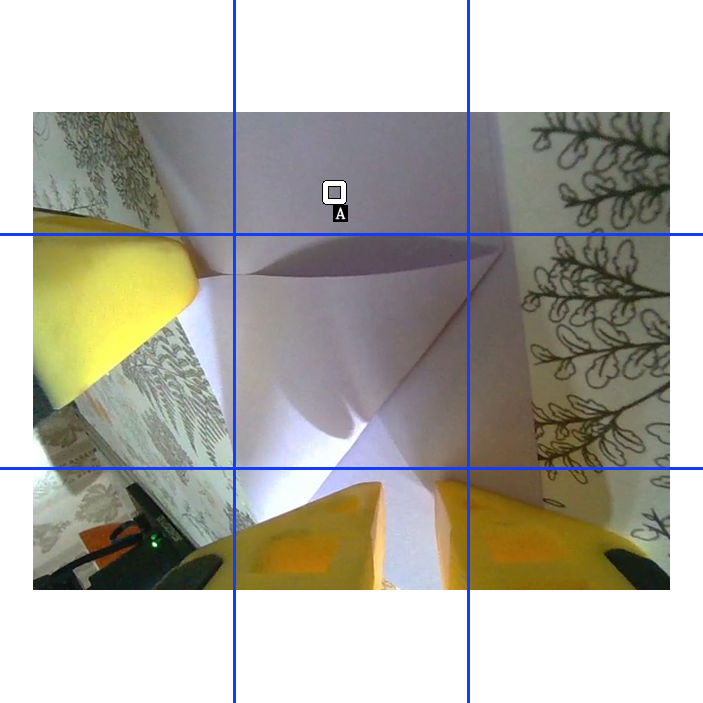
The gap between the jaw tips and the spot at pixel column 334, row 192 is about 6 cm.
